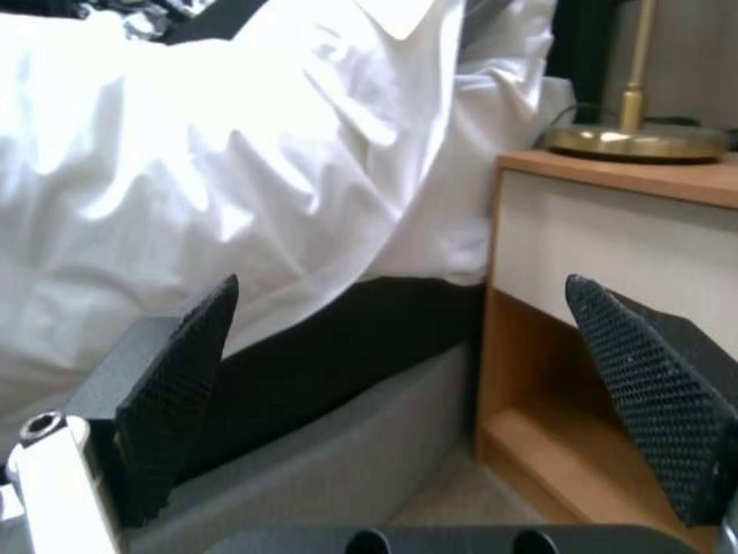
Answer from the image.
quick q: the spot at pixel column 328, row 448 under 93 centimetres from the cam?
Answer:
Yes.
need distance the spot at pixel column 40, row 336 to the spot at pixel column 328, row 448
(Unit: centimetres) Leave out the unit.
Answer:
37.0
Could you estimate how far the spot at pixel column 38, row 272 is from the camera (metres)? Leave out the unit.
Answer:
0.281
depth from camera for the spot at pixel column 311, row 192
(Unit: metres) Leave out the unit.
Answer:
0.378
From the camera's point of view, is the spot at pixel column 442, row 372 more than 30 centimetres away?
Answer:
Yes.
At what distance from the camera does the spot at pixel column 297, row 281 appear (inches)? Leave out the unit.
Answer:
15.7
